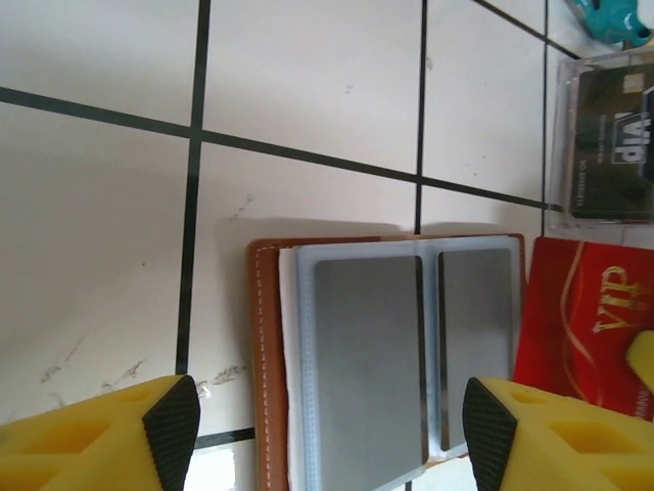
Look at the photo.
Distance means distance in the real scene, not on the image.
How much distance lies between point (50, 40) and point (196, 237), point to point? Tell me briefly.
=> It comes to 3 inches.
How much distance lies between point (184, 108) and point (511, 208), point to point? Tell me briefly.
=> It comes to 7 inches.
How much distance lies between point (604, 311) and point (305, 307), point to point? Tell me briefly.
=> It comes to 5 inches.
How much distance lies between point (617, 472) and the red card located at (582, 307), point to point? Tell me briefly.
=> It comes to 6 inches.
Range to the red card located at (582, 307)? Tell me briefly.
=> Approximately 7 inches.
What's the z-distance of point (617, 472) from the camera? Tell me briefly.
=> Approximately 2 inches.
